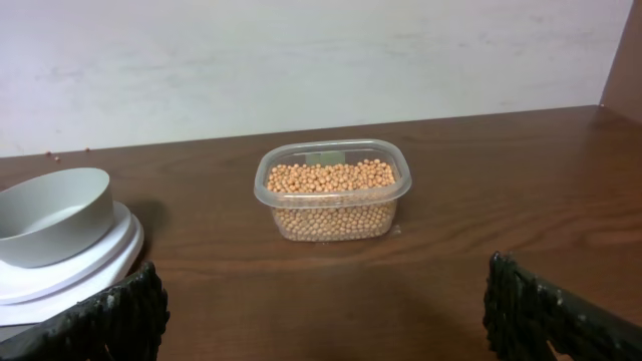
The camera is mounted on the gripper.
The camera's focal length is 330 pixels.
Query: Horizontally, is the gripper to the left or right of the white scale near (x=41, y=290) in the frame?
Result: right
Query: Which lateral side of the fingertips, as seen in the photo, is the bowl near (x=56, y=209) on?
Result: left
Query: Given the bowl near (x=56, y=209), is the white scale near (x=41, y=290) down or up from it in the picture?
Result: down
